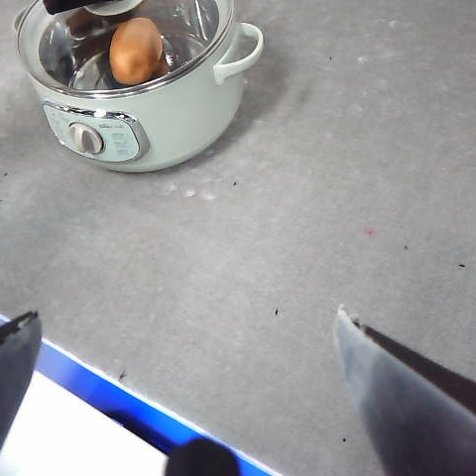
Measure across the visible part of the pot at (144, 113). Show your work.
Real size ≈ 22.9 cm
Edge pixels: (34, 86), (243, 86)
Apparent size = 243 - 34 = 209 px
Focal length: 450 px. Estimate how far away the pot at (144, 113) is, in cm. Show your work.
Depth = focal length · real size / apparent size = 450 · 22.9 / 209 = 49.3 cm
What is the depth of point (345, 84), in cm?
57.4
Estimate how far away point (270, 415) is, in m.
0.395
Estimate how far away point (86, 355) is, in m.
0.446
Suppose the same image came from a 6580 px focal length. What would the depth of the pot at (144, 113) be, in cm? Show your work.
Depth = focal length · real size / apparent size = 6580 · 22.9 / 209 = 721.0 cm
